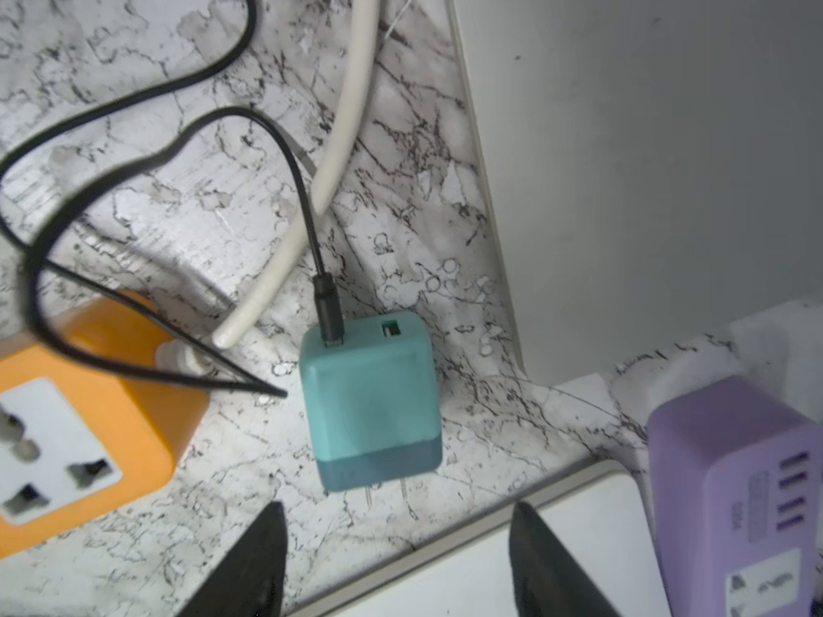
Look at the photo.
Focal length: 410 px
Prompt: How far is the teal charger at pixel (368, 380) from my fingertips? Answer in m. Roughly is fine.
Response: ~0.04 meters

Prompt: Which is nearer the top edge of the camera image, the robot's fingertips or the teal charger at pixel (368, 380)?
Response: the teal charger at pixel (368, 380)

